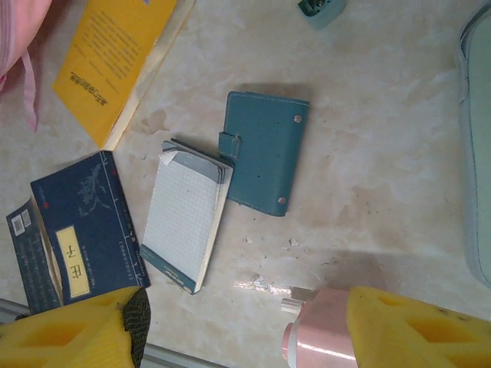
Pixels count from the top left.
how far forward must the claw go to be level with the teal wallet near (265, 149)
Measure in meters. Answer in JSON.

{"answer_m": 0.192}

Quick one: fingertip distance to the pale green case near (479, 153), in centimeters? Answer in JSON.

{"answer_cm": 18.2}

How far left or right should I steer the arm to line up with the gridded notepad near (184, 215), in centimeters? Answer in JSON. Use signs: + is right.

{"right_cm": -6.6}

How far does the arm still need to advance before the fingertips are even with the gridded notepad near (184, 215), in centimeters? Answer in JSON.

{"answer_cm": 21.2}

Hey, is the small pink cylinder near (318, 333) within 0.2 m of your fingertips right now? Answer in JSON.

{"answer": true}

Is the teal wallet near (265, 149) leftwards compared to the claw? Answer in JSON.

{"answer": false}

